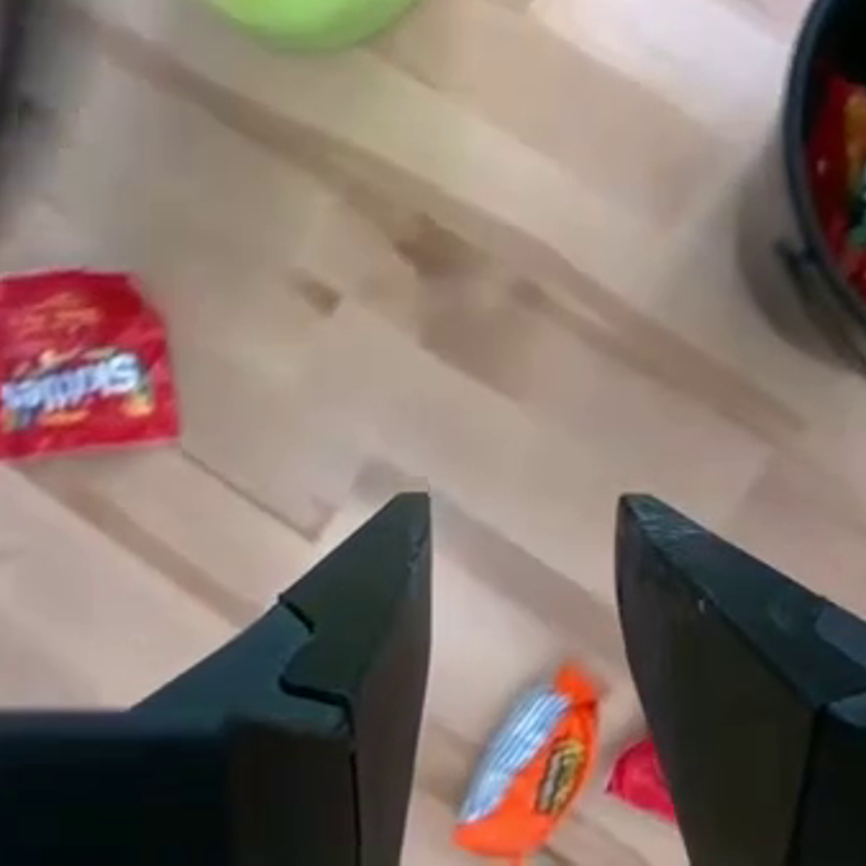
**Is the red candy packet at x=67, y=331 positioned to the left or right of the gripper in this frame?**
left

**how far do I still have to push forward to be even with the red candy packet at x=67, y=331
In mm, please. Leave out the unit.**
221

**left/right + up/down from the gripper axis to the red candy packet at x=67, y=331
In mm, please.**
left 168 and down 34

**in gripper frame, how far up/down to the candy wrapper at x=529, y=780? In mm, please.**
down 179

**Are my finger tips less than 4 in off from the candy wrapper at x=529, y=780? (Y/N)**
N

